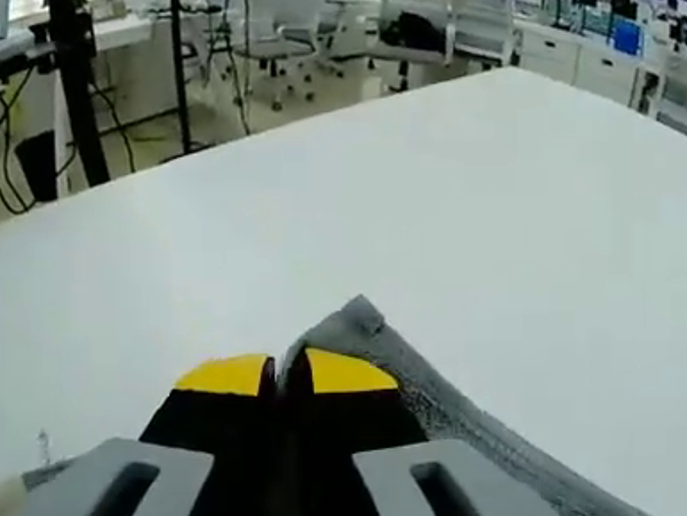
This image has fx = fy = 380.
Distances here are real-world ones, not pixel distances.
how far the point at x=554, y=431 from the point at x=50, y=291
Round it.
roughly 26 cm

how far the point at x=275, y=102 from the point at x=355, y=63
Round it.
roughly 148 cm

how far the point at x=589, y=261 from the point at x=314, y=150
Round it.
roughly 24 cm

Depth-wise, the point at x=275, y=102 or the point at x=314, y=150: which comes first?
The point at x=314, y=150 is closest.

Can you tell if the point at x=589, y=261 is closer to the camera than the point at x=554, y=431?
no

